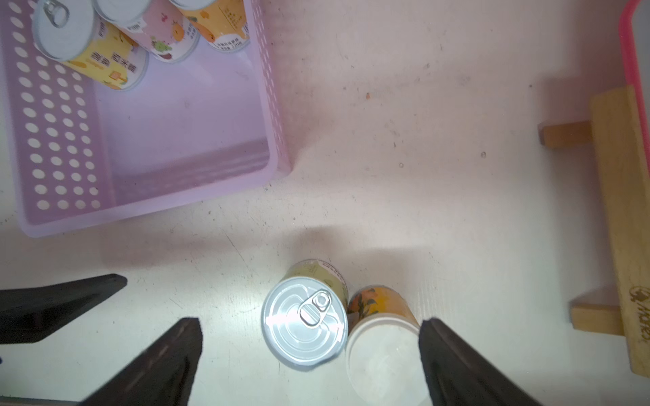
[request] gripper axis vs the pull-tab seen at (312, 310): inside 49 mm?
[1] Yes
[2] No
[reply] 2
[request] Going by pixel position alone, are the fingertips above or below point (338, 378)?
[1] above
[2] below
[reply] 1
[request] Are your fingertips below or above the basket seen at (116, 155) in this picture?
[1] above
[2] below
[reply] 2
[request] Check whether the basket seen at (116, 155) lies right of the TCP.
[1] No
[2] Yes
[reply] 1
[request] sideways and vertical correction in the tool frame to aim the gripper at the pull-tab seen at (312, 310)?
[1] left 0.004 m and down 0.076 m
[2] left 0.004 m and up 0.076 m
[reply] 1
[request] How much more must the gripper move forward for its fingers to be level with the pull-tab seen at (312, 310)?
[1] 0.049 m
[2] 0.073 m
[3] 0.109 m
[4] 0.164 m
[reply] 2
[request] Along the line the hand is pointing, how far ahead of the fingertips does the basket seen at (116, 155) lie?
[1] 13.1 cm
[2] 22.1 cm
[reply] 2
